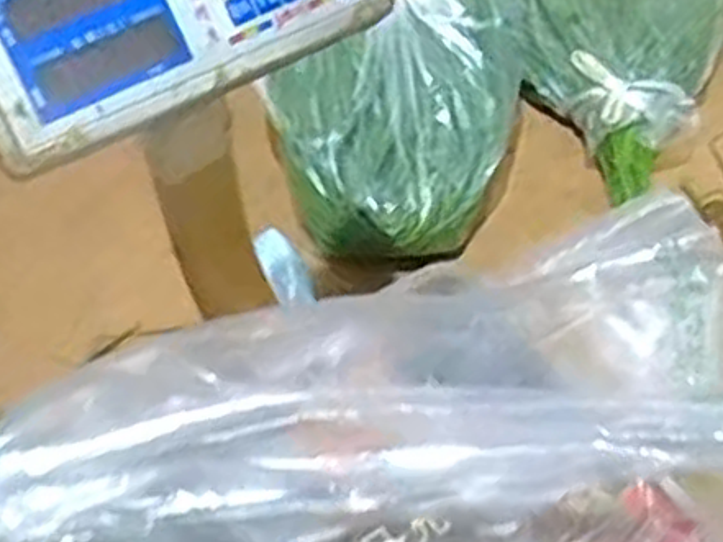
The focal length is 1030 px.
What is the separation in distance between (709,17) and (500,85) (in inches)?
9.95

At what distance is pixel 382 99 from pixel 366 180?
0.09 m

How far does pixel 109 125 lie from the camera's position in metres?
0.55

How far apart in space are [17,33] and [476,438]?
1.023 ft

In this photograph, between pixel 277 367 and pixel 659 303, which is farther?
pixel 659 303

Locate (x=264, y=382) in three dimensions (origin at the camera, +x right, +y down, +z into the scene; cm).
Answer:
(-4.6, 5.3, 48.6)

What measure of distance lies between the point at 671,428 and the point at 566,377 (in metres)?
0.12

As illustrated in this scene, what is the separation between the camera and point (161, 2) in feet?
1.83

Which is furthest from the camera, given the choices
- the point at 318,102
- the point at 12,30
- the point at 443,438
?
the point at 318,102

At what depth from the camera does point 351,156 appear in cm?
100.8

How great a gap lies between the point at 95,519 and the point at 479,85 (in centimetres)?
71.6

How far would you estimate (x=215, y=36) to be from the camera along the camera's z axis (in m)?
0.57

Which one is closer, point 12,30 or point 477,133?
point 12,30

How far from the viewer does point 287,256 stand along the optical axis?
3.308 feet

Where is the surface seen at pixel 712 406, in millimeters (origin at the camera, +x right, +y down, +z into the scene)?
(159, 63, 478)

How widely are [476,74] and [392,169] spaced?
0.13 metres

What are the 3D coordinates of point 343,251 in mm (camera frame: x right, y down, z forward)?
(-19, -19, 1046)

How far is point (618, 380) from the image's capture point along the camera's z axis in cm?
57.6

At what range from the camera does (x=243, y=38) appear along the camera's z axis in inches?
22.50

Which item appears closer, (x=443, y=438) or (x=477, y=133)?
(x=443, y=438)

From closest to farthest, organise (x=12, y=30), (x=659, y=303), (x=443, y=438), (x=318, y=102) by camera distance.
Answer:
(x=443, y=438), (x=12, y=30), (x=659, y=303), (x=318, y=102)

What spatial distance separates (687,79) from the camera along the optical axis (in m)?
1.11

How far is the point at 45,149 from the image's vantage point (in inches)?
21.17
